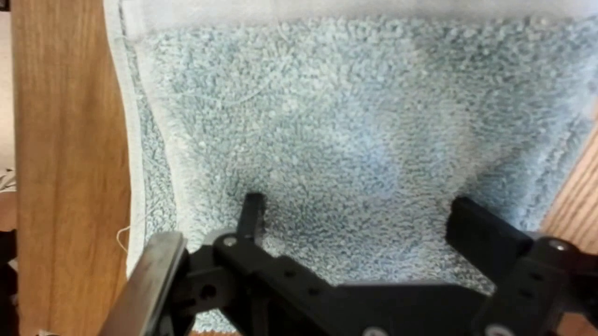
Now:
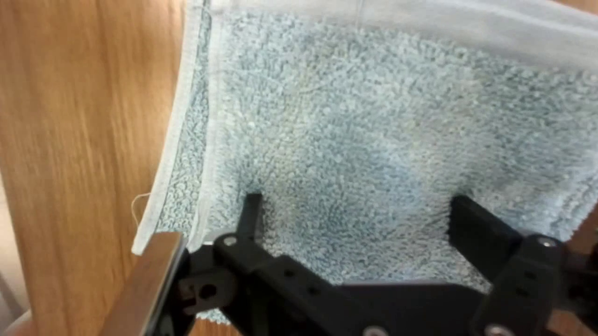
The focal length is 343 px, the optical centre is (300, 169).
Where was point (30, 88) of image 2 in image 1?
out of view
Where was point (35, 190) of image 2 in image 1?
[51, 39]
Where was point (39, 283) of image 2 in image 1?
[33, 149]
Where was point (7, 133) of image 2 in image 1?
out of view
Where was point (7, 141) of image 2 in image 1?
out of view
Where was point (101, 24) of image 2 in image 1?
out of view
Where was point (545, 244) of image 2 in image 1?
on the gripper
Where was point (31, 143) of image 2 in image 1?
out of view
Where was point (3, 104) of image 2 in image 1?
out of view
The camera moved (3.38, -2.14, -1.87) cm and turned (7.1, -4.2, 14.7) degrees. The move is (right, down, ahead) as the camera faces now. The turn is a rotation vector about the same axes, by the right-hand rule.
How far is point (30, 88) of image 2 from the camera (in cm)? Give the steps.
Same point in image 1: out of view, so can't triangulate
Estimated depth: about 16.8 cm
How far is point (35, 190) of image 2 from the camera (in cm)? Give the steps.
Same point in image 1: (51, 39)
Lens distortion: small
Corrected for the turn = (51, 39) rotated by (-7.1, 4.2, -14.7) degrees = (76, 149)
Shift in x = 76 - 35 = 41 px
Pixels from centre = 76 - 300 = -224 px
Depth = (focal length * move right - pixels from centre * move ahead) / shift = (343 * 3.38 - (-224) * (-1.87)) / 41 = (1159.34 - 418.88) / 41 = 740.46 / 41 = 18.1 cm
